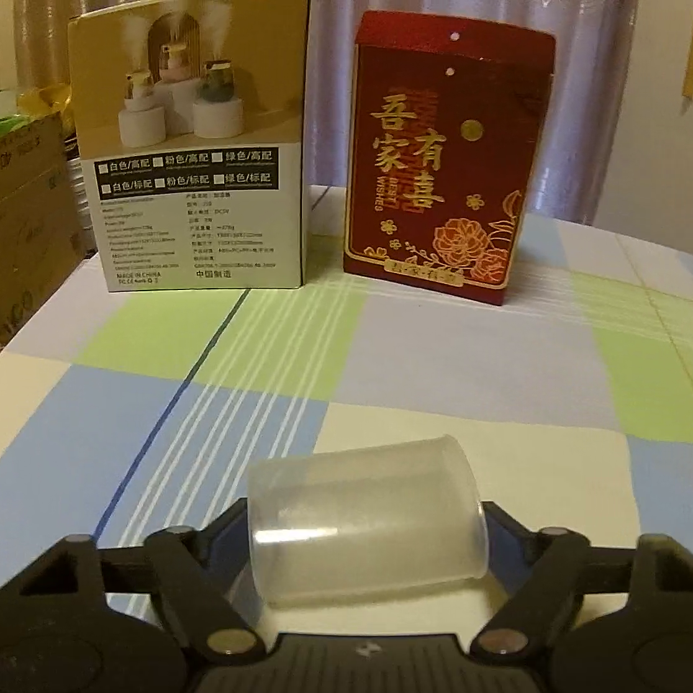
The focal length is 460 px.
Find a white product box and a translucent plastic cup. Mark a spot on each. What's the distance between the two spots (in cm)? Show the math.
White product box: at (190, 155), depth: about 20.9 cm
Translucent plastic cup: at (365, 528), depth: about 12.8 cm
Difference in the image plane: about 19.0 cm
Depth difference = 20.9 - 12.8 = 8.1 cm
Straight-line distance = sqrt(difference in the image plane^2 + depth difference^2) = sqrt(19.0^2 + 8.1^2) = 20.7 cm
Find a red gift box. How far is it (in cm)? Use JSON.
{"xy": [439, 162], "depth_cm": 22.6}
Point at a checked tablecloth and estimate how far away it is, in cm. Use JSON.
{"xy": [439, 372], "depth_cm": 22.9}
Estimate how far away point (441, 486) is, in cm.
13.5
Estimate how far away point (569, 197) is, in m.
1.143
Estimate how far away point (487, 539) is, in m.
0.126
